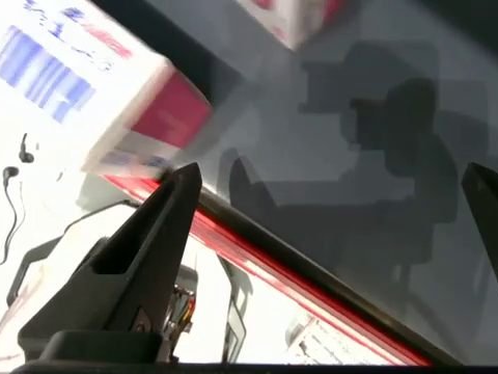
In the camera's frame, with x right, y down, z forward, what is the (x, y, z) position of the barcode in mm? (-73, -32, 93)
